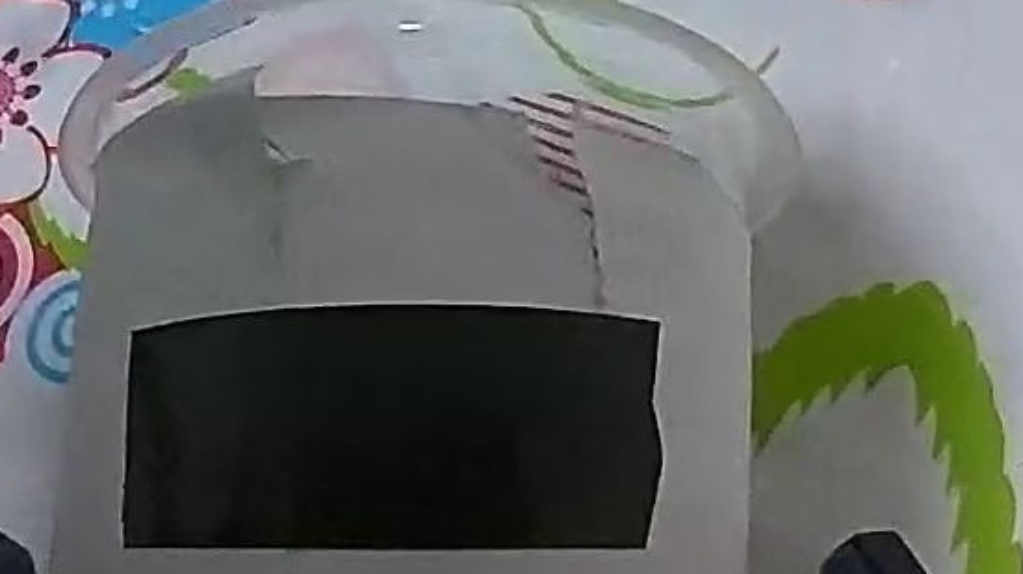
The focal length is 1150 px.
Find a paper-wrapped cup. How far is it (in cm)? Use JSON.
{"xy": [416, 461], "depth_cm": 7.9}
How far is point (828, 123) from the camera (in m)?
0.17
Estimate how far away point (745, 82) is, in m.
0.17
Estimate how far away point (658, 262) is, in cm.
8.8
